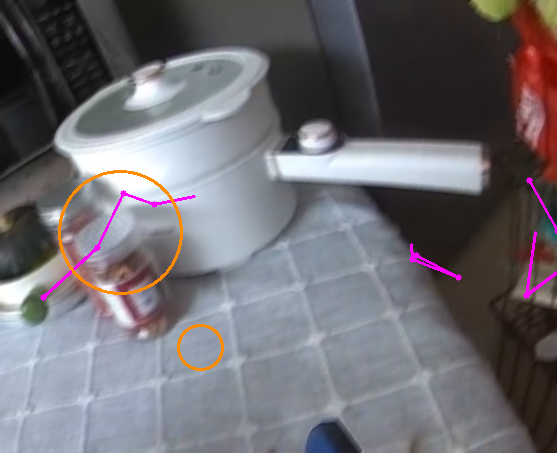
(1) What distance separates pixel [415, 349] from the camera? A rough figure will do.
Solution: about 0.37 m
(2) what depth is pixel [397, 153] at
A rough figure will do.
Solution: about 0.41 m
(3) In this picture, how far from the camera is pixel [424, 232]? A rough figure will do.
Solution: about 0.74 m
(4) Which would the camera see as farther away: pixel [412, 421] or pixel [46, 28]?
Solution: pixel [46, 28]
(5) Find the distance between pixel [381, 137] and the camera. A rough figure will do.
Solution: about 0.60 m
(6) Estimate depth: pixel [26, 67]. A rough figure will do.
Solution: about 0.57 m
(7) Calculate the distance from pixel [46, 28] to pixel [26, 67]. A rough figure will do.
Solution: about 0.06 m
